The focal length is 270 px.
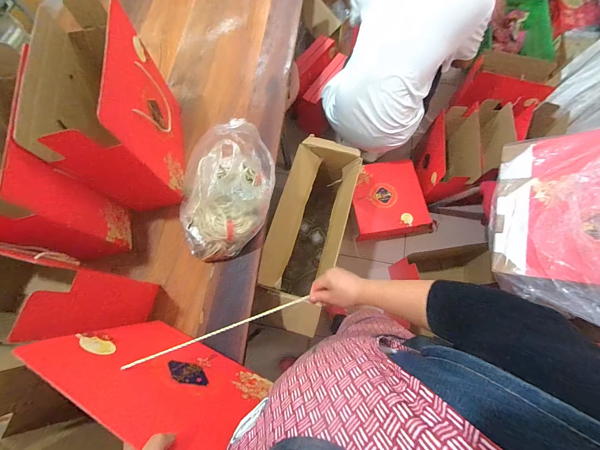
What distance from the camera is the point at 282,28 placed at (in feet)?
3.256

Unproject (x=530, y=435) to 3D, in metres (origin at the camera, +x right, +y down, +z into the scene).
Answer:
(0.105, 0.096, 0.122)

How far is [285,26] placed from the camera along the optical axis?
99.6 cm

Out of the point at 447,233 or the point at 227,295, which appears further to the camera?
the point at 447,233

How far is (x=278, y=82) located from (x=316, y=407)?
0.940 meters

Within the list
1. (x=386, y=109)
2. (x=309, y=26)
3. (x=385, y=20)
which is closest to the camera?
(x=385, y=20)

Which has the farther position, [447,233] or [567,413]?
[447,233]

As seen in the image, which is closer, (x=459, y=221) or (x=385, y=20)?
(x=385, y=20)

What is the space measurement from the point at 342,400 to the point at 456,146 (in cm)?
146.9

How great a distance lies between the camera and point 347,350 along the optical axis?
0.260 meters

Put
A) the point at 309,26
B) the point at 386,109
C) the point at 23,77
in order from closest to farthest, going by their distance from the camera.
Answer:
the point at 23,77
the point at 386,109
the point at 309,26

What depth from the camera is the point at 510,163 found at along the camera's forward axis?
40.15 inches

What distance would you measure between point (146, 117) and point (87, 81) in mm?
212

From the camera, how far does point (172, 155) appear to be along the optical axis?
0.734 m

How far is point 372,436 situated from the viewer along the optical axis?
0.553ft

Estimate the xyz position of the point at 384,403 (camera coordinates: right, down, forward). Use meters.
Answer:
(0.055, 0.117, 0.176)

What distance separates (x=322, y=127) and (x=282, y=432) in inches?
54.14

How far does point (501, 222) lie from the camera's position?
951 mm

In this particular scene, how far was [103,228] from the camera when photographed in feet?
2.162

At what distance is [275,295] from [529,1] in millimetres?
2220

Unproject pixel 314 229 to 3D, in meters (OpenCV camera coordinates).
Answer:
(0.076, 0.025, 1.394)

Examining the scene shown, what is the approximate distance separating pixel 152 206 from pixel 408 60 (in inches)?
38.59

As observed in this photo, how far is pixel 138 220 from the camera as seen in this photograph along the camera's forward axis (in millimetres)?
757
